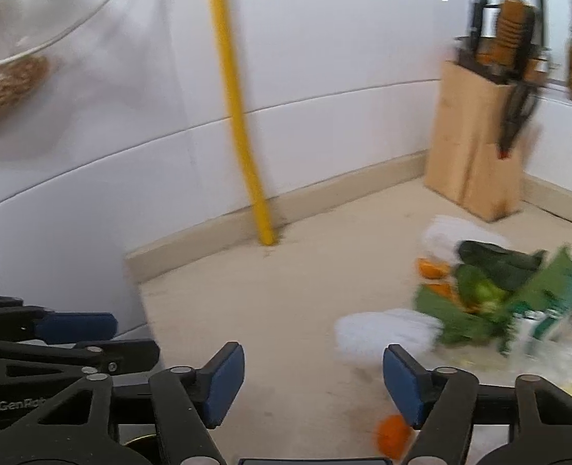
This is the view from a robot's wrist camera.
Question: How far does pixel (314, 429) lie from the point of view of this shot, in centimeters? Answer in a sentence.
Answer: Looking through the camera, pixel (314, 429) is about 26.6 centimeters away.

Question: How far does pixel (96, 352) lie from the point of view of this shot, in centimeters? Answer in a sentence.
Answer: Looking through the camera, pixel (96, 352) is about 15.5 centimeters away.

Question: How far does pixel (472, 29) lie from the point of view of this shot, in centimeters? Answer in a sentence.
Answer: Looking through the camera, pixel (472, 29) is about 42.5 centimeters away.

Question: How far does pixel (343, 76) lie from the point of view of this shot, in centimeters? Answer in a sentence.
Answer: Looking through the camera, pixel (343, 76) is about 53.0 centimeters away.

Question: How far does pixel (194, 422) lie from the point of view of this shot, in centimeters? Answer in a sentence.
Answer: Looking through the camera, pixel (194, 422) is about 6.8 centimeters away.

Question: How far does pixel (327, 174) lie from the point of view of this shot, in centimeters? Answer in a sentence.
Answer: Looking through the camera, pixel (327, 174) is about 58.3 centimeters away.

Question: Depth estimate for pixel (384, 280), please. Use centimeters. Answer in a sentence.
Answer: Seen from the camera, pixel (384, 280) lies at a depth of 41.5 centimeters.

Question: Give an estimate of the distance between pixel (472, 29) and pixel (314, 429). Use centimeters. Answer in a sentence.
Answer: Pixel (472, 29) and pixel (314, 429) are 51.1 centimeters apart.

